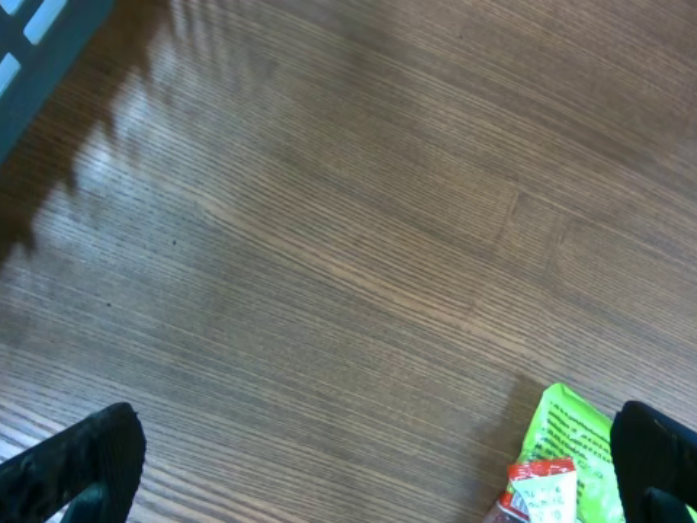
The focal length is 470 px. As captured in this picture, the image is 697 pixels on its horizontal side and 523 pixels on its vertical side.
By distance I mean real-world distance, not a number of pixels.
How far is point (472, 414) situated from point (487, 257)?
9.1 cm

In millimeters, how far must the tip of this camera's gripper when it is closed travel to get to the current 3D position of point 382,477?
179

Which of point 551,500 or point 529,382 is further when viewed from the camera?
point 529,382

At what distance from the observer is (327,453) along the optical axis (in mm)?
252

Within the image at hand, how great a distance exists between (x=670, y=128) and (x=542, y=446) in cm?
22.7

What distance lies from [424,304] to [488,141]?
0.109m

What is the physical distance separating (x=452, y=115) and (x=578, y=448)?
0.205 metres

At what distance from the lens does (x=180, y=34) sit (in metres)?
0.271

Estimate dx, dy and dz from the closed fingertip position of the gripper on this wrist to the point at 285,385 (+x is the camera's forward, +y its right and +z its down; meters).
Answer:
(0.159, -0.039, 0.032)

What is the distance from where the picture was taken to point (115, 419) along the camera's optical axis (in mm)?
91

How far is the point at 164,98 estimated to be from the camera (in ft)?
0.872

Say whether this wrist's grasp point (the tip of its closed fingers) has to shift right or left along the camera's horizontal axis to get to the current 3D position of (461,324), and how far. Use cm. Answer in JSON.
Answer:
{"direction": "right", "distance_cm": 5.9}

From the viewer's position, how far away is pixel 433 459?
257 mm

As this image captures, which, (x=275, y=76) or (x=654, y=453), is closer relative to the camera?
(x=654, y=453)

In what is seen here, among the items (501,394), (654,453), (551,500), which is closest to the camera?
(654,453)

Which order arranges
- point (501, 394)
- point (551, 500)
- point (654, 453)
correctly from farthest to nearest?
1. point (501, 394)
2. point (551, 500)
3. point (654, 453)

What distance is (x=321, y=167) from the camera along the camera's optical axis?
0.889ft

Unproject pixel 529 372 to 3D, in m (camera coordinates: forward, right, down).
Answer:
(0.270, 0.107, 0.065)

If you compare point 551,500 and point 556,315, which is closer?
point 551,500

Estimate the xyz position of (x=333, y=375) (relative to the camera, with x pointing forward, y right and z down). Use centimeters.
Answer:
(25.7, -0.8, 6.2)

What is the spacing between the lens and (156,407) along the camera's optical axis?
24.6 centimetres

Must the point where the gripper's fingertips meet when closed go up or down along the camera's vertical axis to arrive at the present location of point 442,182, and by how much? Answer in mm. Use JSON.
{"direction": "up", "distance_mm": 81}

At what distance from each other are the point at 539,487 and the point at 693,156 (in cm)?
24.0

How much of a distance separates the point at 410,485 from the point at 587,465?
0.324 ft

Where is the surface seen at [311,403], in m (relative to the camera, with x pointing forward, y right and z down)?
(0.254, -0.019, 0.076)

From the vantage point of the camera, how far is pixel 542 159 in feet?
0.944

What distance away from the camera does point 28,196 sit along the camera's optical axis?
0.252m
